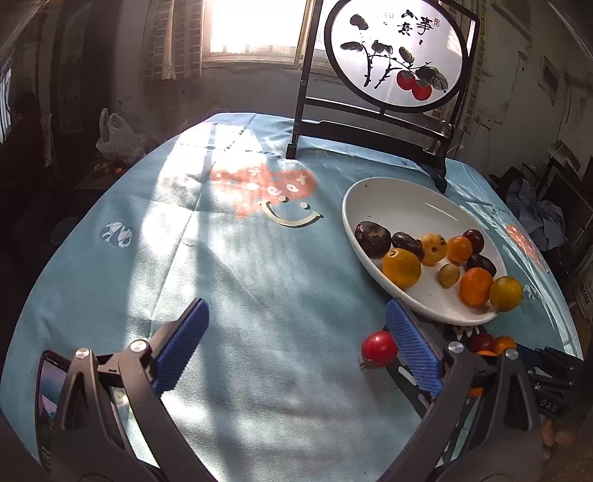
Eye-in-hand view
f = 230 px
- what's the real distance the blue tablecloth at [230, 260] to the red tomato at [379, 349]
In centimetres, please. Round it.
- 15 cm
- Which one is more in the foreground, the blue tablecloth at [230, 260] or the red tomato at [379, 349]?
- the red tomato
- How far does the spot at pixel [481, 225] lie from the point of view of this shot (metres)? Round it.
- 0.33 m
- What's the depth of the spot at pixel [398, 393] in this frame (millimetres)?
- 139 mm
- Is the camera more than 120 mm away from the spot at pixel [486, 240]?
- yes
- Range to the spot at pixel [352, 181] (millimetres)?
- 358 mm
